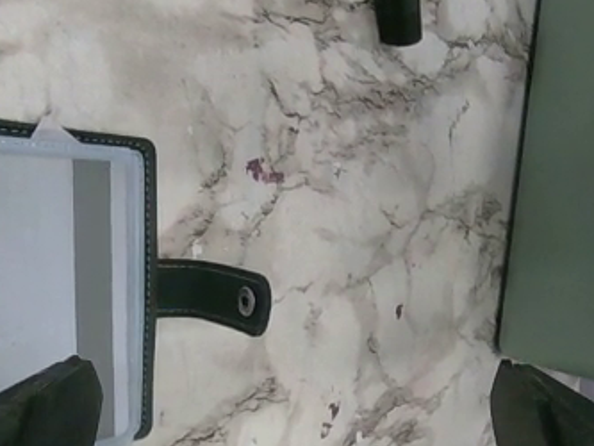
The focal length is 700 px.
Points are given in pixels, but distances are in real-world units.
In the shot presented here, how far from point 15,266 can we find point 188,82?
0.102 metres

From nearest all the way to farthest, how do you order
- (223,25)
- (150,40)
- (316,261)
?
(150,40) < (223,25) < (316,261)

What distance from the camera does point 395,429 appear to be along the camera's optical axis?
16.08 inches

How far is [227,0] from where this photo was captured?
27.7 cm

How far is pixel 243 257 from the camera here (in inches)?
11.44

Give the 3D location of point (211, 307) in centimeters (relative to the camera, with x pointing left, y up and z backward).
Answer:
(3.0, -3.0, -24.5)

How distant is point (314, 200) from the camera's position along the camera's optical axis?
12.98 inches

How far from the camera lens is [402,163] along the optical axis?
15.65 inches

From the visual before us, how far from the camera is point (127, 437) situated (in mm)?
221

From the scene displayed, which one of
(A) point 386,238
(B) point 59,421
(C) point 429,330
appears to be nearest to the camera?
(B) point 59,421

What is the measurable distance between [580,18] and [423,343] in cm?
28.7

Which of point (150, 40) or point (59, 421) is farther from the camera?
point (150, 40)

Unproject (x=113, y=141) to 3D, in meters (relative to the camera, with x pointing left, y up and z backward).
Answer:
(0.059, 0.026, -0.231)

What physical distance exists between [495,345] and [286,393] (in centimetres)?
27.1

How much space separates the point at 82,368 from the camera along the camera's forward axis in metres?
0.142

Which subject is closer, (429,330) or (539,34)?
(429,330)

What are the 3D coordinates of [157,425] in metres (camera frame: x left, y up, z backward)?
(0.052, -0.075, -0.255)

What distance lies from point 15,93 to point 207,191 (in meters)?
0.084

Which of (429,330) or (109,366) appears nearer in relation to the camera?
(109,366)

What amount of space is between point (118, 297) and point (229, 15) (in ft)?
0.403

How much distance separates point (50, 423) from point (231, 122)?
6.93 inches

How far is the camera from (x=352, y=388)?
36.5 cm

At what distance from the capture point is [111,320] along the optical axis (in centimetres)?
21.6
